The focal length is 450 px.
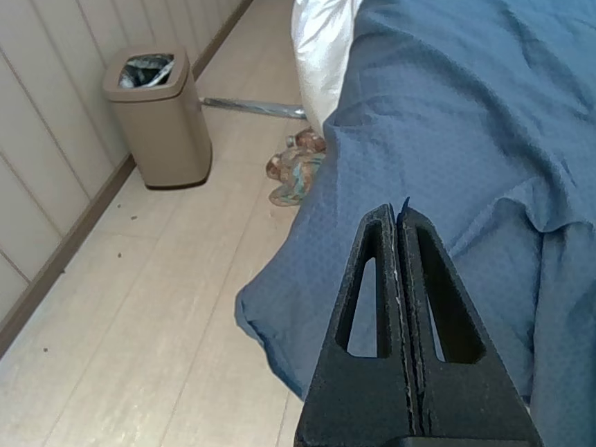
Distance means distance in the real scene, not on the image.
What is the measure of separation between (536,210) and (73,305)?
105.7 centimetres

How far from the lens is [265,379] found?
2.984ft

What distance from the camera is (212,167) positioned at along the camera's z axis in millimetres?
1357

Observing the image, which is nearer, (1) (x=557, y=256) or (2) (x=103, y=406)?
(1) (x=557, y=256)

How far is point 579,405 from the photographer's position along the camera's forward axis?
26.6cm

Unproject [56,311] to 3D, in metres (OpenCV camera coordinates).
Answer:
(-0.540, 0.201, 1.078)

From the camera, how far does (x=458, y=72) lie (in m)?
0.39

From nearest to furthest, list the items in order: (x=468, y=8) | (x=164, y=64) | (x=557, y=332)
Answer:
(x=557, y=332)
(x=468, y=8)
(x=164, y=64)

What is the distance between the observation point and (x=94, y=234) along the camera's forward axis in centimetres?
122.6

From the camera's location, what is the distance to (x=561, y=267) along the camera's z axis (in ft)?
0.91

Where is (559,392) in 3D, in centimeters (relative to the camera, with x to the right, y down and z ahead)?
(17.0, 11.0, 26.8)

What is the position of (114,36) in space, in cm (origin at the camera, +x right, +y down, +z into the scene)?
(-42.7, -44.2, 112.8)

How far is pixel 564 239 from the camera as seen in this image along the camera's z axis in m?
0.28

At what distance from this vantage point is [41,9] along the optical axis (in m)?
0.91

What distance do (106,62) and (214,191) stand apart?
398 mm

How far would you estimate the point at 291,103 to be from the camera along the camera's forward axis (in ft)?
4.97

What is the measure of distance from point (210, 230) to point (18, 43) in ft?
1.77

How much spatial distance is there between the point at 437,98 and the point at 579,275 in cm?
18.1

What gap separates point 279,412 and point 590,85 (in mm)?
750

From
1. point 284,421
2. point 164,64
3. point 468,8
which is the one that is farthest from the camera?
point 164,64

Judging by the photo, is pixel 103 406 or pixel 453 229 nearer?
pixel 453 229

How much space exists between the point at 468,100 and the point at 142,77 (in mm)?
978
